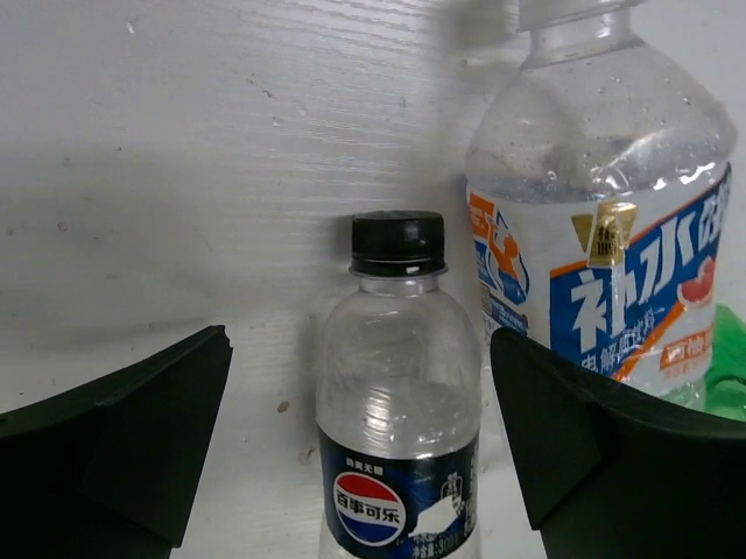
Q: In this wrist-cam shot, is the black-capped bottle at column 399, row 443 on the left or the right side of the fingers?
A: right
